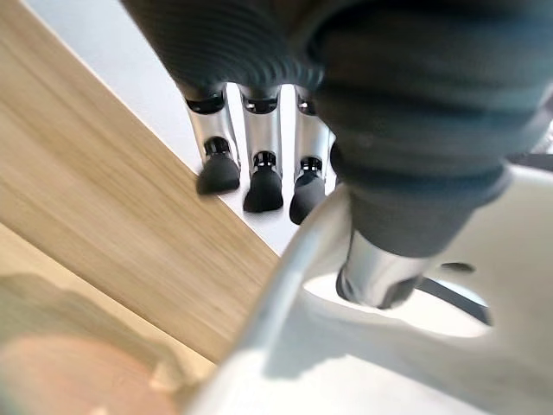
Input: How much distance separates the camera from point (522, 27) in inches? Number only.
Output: 1.5
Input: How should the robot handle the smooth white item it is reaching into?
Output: Grip its edge gently but securely
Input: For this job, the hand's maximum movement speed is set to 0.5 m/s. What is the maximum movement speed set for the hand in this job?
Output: The hand's maximum movement speed is 0.5 m/s.
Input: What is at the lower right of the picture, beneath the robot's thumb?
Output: It is a smooth white object with rounded openings in it.
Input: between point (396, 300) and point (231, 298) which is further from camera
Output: point (231, 298)
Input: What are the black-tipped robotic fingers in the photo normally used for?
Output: Gripping and holding objects
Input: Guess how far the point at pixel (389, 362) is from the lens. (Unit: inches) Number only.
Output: 4.5
